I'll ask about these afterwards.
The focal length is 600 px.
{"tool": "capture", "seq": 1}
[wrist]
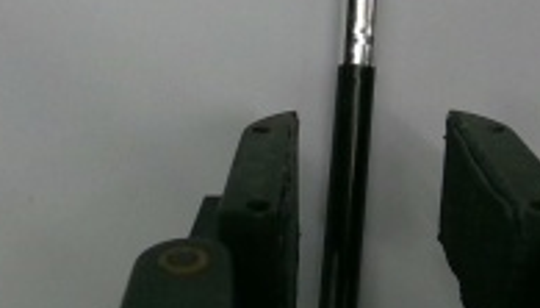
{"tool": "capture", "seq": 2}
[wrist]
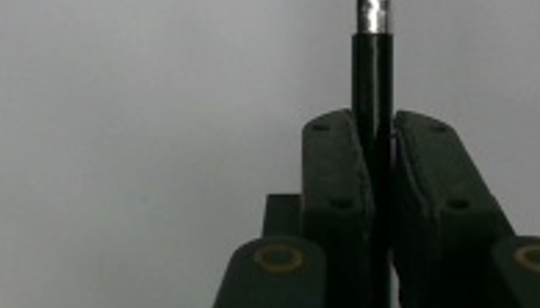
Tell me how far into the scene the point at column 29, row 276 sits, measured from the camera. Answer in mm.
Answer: 134
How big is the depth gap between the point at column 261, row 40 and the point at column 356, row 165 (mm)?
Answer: 52
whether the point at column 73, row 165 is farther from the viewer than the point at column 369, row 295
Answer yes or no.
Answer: yes
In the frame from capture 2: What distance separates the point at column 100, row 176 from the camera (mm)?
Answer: 134
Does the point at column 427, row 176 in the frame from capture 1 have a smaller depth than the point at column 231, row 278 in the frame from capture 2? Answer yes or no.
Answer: no
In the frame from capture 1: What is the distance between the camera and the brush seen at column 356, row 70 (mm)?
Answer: 119
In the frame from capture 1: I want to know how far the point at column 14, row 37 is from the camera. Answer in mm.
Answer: 121
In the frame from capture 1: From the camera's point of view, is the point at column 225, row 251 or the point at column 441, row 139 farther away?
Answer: point at column 441, row 139
